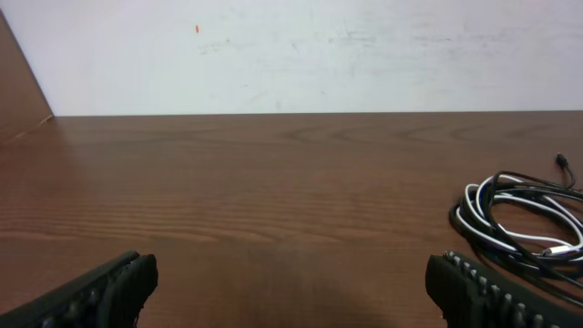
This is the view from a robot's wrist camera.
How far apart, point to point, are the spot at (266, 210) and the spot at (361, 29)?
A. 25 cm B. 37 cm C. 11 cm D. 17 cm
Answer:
B.
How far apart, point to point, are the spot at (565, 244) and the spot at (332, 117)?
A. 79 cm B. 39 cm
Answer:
B.
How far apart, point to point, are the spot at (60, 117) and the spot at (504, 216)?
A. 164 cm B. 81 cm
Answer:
B.
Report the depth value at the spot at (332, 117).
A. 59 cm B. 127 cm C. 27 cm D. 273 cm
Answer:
A.
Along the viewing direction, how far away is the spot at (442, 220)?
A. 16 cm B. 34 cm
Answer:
B.
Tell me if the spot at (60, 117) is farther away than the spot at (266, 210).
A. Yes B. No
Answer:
A.
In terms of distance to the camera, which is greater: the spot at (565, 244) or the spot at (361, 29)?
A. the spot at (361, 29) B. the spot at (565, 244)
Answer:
A.
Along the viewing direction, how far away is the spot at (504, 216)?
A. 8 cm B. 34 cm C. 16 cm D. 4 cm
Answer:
B.
